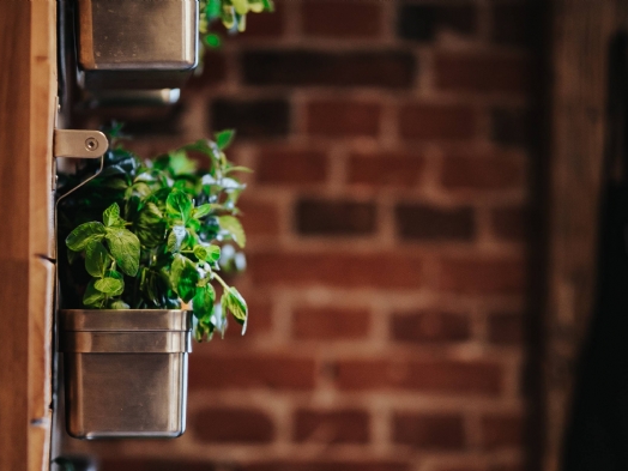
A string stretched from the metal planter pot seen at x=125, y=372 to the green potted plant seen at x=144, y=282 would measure 7.3 cm.
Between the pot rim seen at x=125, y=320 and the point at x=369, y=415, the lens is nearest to the pot rim seen at x=125, y=320.
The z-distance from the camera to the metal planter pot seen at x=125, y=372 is 94.0 cm.
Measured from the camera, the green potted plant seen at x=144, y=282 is 95.4 cm away.
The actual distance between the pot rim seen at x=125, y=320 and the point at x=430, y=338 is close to 68.6 cm.
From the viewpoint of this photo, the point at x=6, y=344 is 89.2 cm away.
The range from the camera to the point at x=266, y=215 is 154.1 cm.
